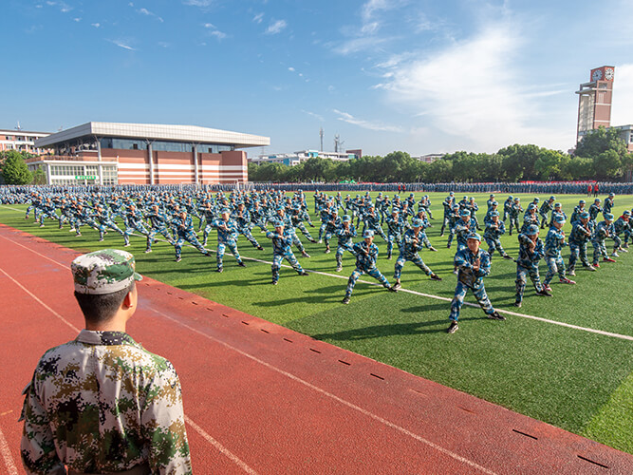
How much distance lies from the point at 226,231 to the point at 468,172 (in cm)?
7186

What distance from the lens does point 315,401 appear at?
18.6 ft

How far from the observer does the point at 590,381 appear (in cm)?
595

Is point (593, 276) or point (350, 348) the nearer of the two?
point (350, 348)

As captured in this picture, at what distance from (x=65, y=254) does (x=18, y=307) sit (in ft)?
26.7

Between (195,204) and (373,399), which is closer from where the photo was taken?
(373,399)

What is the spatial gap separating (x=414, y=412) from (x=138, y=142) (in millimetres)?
82151

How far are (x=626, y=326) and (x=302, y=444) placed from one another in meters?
7.04

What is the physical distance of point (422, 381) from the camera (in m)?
6.12

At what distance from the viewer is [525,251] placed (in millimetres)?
9299

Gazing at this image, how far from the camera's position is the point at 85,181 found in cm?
7259

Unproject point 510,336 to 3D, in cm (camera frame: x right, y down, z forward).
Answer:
(358, 183, 756)

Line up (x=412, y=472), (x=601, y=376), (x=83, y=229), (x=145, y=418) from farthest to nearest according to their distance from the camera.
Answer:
1. (x=83, y=229)
2. (x=601, y=376)
3. (x=412, y=472)
4. (x=145, y=418)

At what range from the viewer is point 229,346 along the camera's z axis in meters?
7.57

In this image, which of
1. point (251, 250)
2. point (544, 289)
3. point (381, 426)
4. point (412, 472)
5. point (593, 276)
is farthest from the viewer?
point (251, 250)

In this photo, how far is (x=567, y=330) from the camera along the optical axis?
785cm

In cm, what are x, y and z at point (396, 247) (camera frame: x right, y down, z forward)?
(342, 43, 1769)

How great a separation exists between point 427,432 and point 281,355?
2927 millimetres

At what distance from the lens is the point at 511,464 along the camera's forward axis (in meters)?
4.38

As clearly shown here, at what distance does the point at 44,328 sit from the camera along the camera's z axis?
8.73 meters

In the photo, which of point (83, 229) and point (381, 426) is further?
point (83, 229)

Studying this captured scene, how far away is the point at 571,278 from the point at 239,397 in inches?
404

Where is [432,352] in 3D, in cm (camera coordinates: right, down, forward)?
(198, 197, 703)
